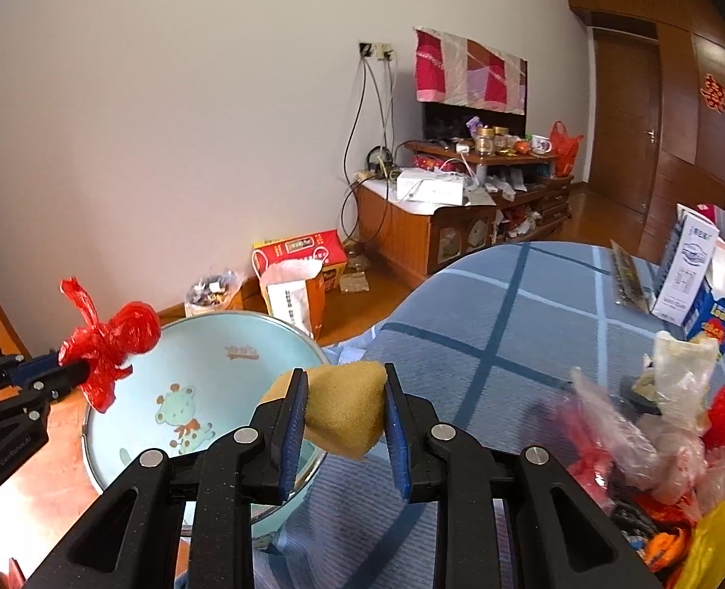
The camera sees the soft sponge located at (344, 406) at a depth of 9.8 centimetres.
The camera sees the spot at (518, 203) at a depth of 138.4 centimetres.
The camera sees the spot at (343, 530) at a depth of 12.5 centimetres.
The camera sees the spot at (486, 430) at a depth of 17.5 centimetres.
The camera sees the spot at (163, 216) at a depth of 101.8 centimetres.
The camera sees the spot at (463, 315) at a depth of 26.5 centimetres.
